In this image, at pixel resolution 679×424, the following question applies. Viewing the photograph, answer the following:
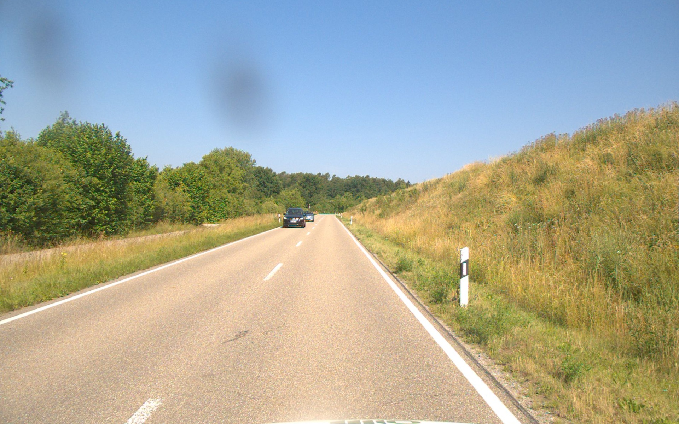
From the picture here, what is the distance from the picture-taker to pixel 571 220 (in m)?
13.8

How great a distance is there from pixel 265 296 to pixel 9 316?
3848 mm

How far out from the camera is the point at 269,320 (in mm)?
7850

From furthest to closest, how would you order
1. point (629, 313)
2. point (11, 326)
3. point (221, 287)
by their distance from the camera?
1. point (221, 287)
2. point (11, 326)
3. point (629, 313)

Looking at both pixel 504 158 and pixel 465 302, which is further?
pixel 504 158

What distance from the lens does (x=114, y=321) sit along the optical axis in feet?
25.0

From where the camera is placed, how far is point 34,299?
889 cm

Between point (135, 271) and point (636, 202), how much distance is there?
11.7 m

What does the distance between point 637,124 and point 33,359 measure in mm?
20481

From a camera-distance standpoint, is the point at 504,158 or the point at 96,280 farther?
the point at 504,158

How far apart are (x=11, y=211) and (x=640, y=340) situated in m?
23.9

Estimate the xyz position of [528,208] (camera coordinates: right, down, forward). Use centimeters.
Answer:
(543, 1, 1693)

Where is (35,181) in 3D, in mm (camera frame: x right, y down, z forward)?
(-12571, -1045, 23207)

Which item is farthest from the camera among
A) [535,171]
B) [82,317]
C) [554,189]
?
[535,171]

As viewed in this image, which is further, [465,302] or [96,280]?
[96,280]

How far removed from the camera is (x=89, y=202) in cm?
2930

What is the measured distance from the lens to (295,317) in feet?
26.5

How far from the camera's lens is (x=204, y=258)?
16.9 meters

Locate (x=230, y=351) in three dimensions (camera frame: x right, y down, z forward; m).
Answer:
(-1.28, 1.52, 6.37)

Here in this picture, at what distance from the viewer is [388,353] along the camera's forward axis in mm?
6171

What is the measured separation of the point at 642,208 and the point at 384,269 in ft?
20.1

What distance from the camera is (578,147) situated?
947 inches

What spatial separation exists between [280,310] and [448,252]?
1036 cm
